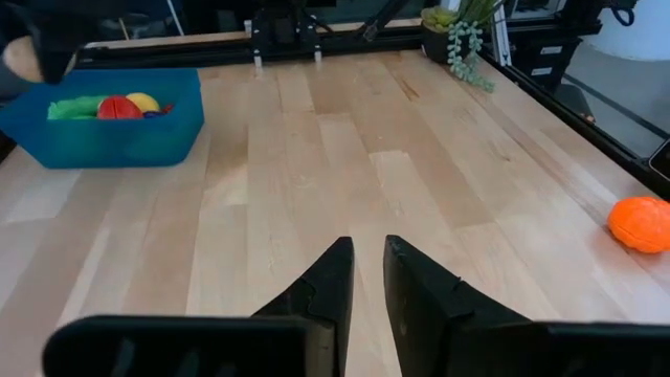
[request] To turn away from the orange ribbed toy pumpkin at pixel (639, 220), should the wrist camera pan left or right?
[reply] left
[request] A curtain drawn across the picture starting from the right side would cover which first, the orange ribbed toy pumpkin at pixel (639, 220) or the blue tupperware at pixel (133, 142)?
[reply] the orange ribbed toy pumpkin
